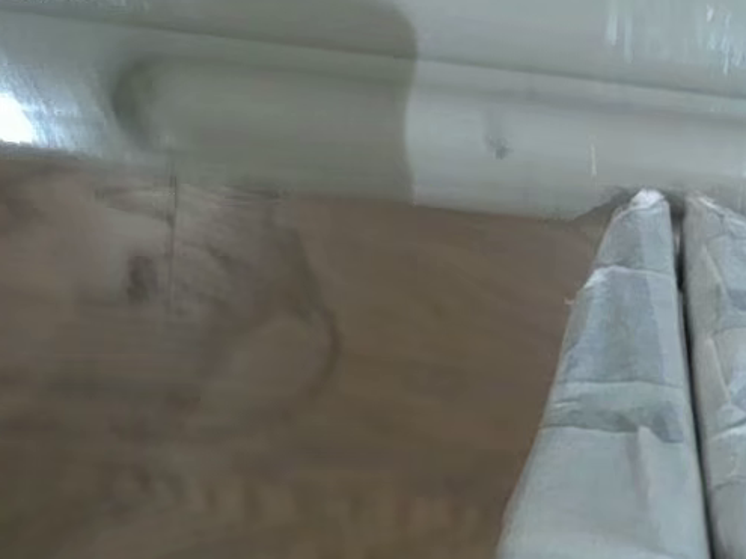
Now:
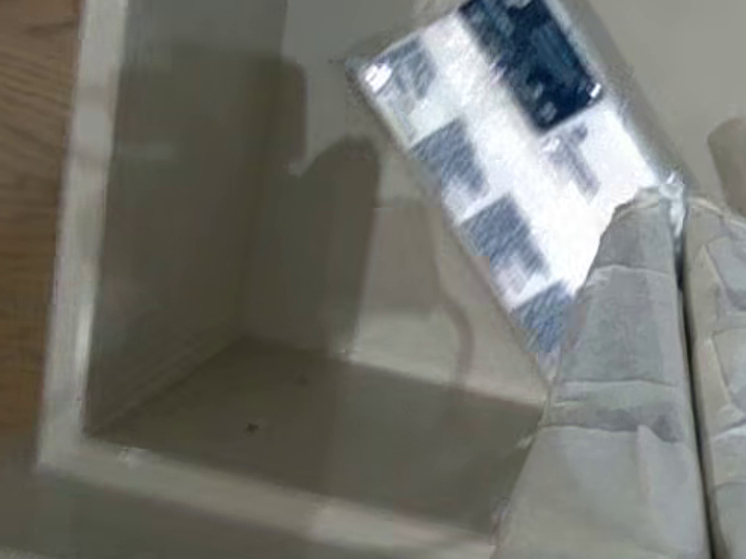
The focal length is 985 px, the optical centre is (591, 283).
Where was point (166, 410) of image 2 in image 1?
out of view
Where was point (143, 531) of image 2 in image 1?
out of view
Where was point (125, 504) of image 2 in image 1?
out of view
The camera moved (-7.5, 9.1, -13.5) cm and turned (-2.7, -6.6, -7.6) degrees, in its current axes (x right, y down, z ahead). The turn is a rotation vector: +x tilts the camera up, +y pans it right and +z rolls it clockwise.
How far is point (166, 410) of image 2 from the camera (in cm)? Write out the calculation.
Same point in image 1: out of view, so can't triangulate
Estimated depth ≈ 40.9 cm
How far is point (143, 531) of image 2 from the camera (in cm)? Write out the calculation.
Same point in image 1: out of view, so can't triangulate
Estimated depth ≈ 34.3 cm
